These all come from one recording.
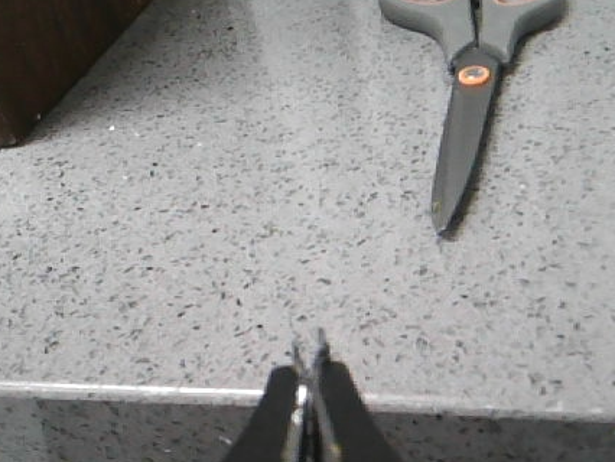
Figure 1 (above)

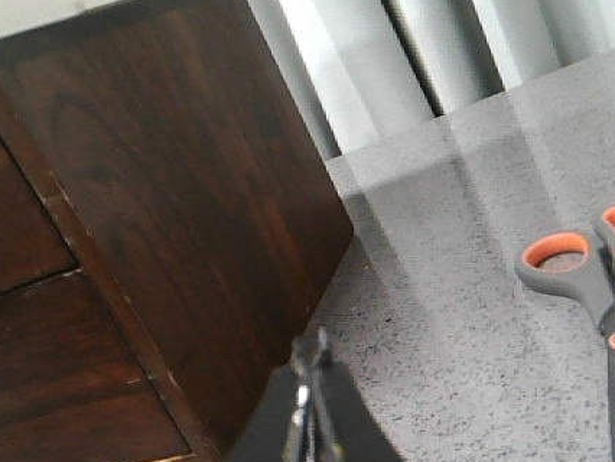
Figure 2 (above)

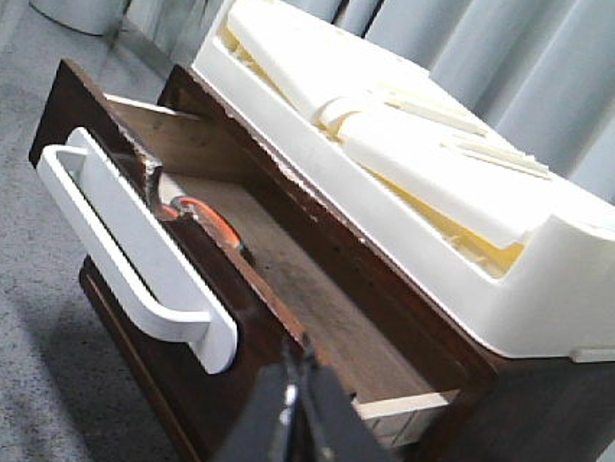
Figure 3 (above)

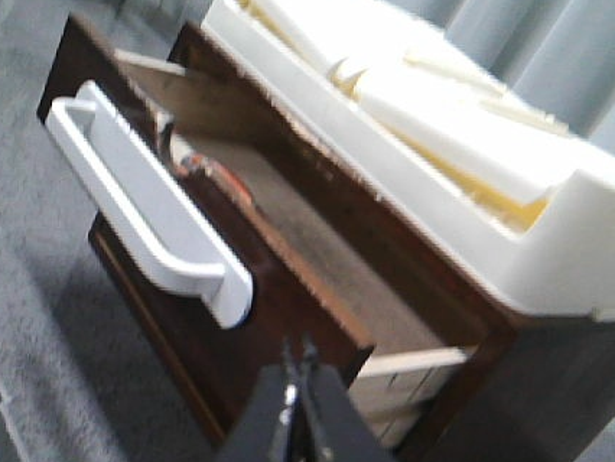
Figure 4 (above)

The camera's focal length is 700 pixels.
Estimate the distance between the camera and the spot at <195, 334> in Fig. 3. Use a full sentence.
The distance from the camera to the spot at <195, 334> in Fig. 3 is 33.5 cm.
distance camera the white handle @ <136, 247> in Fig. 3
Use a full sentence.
From the lens, the white handle @ <136, 247> in Fig. 3 is about 38.0 cm away.
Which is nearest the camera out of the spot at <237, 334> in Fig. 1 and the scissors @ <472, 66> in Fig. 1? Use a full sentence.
Between the spot at <237, 334> in Fig. 1 and the scissors @ <472, 66> in Fig. 1, the lens is nearest to the spot at <237, 334> in Fig. 1.
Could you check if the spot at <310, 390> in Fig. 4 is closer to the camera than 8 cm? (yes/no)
No
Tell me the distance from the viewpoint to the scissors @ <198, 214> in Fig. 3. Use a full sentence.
The z-distance from the camera to the scissors @ <198, 214> in Fig. 3 is 36.8 cm.
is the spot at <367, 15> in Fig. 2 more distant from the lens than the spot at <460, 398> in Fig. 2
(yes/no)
Yes
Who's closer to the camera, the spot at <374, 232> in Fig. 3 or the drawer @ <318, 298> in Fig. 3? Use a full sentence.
Of the spot at <374, 232> in Fig. 3 and the drawer @ <318, 298> in Fig. 3, nearest the camera position is the spot at <374, 232> in Fig. 3.
